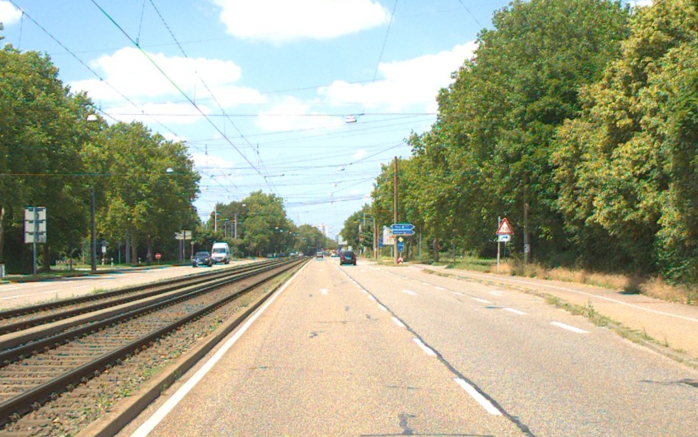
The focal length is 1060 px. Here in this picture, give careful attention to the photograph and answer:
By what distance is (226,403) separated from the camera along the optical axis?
11295 millimetres

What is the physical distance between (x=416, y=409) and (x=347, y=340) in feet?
27.8

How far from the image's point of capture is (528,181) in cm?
6378

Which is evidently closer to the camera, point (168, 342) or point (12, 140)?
point (168, 342)

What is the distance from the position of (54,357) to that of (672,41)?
27.9m

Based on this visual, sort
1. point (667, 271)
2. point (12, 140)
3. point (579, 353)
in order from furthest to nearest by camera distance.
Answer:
point (12, 140)
point (667, 271)
point (579, 353)

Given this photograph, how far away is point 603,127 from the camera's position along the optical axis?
43.0m

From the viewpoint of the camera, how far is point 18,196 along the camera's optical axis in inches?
2820

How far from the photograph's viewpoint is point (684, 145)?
89.8ft

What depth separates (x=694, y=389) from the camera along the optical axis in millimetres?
12879

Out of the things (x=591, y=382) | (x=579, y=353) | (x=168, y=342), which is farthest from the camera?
(x=168, y=342)

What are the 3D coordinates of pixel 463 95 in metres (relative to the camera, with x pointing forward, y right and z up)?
(74.90, 8.11, 8.24)

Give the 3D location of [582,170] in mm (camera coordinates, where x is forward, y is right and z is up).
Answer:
(43294, 9558, 1837)

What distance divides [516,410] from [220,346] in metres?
7.85

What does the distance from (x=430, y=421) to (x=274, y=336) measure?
33.2 ft

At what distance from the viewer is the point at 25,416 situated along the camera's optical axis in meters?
9.75

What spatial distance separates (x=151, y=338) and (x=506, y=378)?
27.2ft

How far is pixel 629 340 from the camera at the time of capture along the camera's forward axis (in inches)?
779

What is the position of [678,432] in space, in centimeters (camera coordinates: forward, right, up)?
(962, 301, -187)

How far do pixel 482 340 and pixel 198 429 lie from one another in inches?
426

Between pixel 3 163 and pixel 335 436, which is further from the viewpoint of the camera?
pixel 3 163

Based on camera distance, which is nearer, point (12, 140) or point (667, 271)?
point (667, 271)

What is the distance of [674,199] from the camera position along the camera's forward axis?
29320 mm
